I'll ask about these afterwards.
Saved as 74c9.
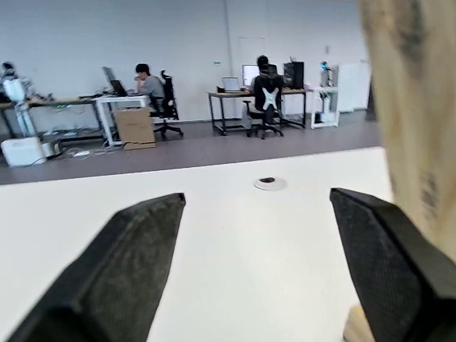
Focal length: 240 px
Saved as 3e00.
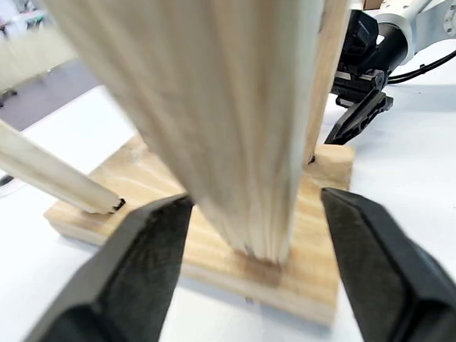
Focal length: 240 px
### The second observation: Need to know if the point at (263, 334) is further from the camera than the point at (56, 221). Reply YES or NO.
NO.

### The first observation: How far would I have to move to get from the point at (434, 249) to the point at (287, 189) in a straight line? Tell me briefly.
The real-world distance between the point at (434, 249) and the point at (287, 189) is approximately 37.0cm.

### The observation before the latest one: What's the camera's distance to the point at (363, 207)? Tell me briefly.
The estimated depth of the point at (363, 207) from the camera is 6.8cm.

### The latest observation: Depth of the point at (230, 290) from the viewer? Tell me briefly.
The range from the camera to the point at (230, 290) is 16.3cm.

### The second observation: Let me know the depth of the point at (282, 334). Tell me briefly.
The point at (282, 334) has a depth from the camera of 13.9cm.

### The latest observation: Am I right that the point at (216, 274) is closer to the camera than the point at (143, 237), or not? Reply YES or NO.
NO.

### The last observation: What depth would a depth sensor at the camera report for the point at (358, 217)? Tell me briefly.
The point at (358, 217) lies at roughly 6.5cm from the camera.

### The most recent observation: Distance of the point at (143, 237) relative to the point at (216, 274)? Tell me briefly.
A string stretched from the point at (216, 274) to the point at (143, 237) would measure 10.7cm.

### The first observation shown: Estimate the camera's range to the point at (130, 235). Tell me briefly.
The camera is separated from the point at (130, 235) by 6.3cm.

